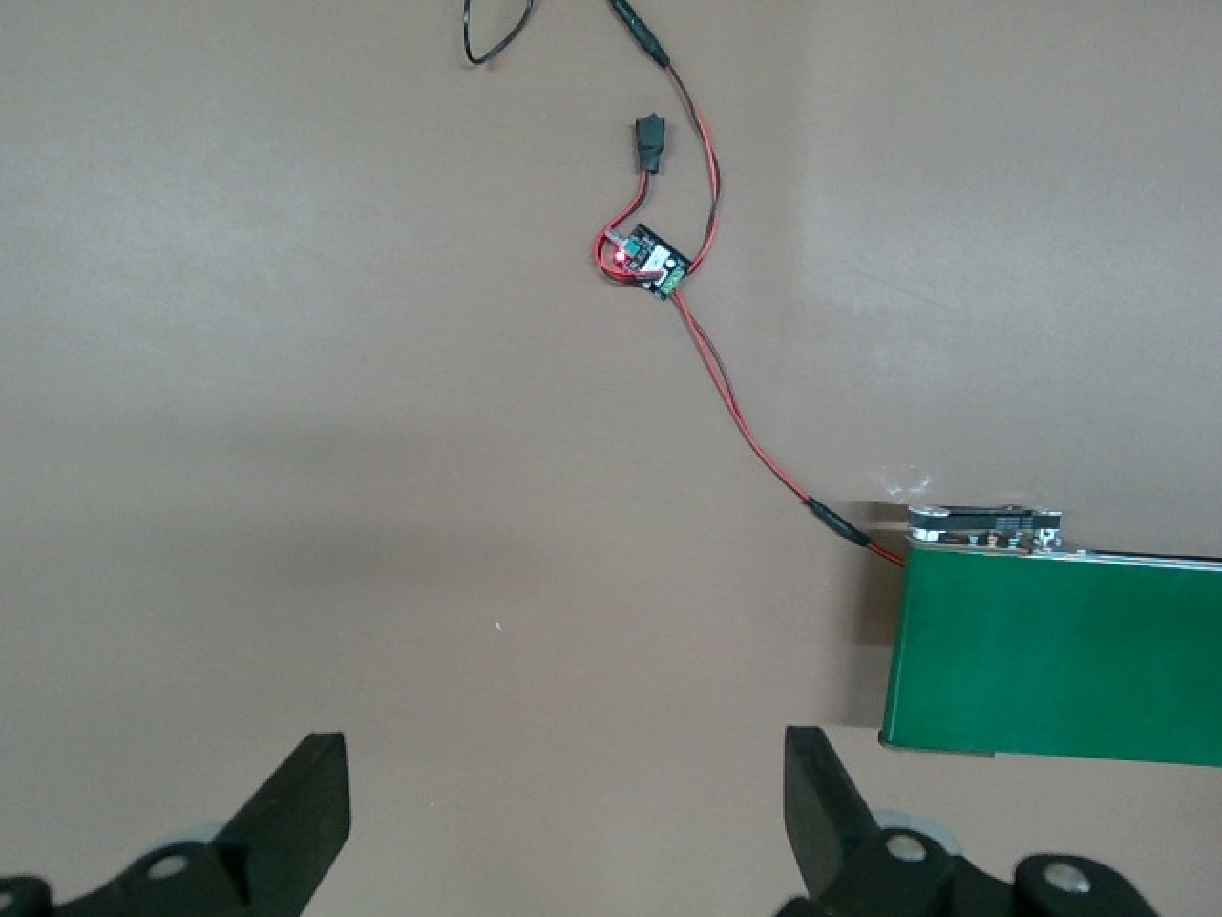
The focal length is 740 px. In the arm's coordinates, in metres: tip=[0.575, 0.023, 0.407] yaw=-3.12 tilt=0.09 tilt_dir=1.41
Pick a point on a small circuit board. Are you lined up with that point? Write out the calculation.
Small circuit board: at (646, 256)
Where the gripper would land: (612, 453)
Gap right in the image ≈ 0.028 m
Gap up in the image ≈ 0.146 m
Image right, in the arm's axes = (cos(yaw), sin(yaw)) = (cos(-3.12), sin(-3.12)) = (-1.000, -0.022)
Image up, in the arm's axes = (-sin(yaw), cos(yaw)) = (0.022, -1.000)
Move = gap right * image right + gap up * image up = 0.028 * (-1.000, -0.022) + 0.146 * (0.022, -1.000) = (-0.025, -0.147) m
Goal = tip + move = (0.575, 0.023) + (-0.025, -0.147) = (0.550, -0.124) m
Length of the move = sqrt((-0.025)^2 + (-0.147)^2) = 0.149 m
Lined up (within 0.02 m)? 0.149 >= 0.02, so no
